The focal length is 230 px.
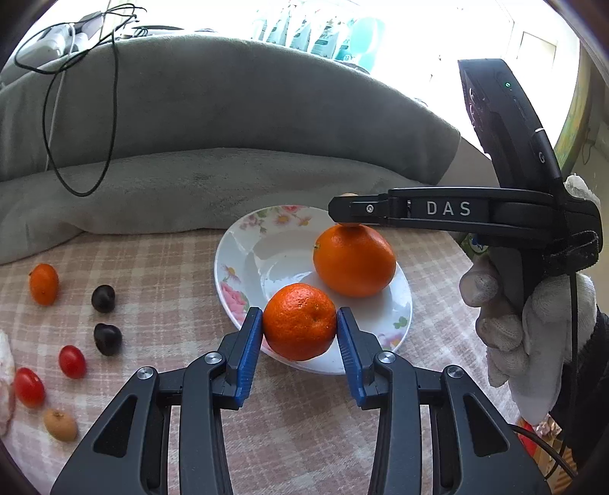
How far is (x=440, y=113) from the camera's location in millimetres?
1125

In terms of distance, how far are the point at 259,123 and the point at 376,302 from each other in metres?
0.220

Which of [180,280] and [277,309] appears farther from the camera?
[180,280]

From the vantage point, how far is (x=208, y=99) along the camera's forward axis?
183mm

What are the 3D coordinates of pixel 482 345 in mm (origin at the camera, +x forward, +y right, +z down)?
(220, 239, 121)

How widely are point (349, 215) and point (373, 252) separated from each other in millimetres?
49

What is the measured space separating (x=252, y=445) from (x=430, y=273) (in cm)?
30.0

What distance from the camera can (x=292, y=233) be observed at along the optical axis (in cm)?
24.2

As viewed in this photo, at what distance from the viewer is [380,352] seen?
0.263 feet

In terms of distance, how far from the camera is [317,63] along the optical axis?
19.1 centimetres

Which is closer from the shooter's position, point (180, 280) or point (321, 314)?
point (321, 314)

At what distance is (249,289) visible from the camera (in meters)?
0.181

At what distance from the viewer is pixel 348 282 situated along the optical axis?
0.191 meters

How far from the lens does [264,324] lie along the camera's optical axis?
0.113 m

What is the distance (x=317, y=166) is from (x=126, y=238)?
0.231m

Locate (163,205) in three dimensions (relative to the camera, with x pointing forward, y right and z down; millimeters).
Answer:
(196, -132, -46)

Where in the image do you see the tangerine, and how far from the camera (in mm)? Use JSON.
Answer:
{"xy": [298, 321], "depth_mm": 108}

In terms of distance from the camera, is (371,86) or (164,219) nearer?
(164,219)
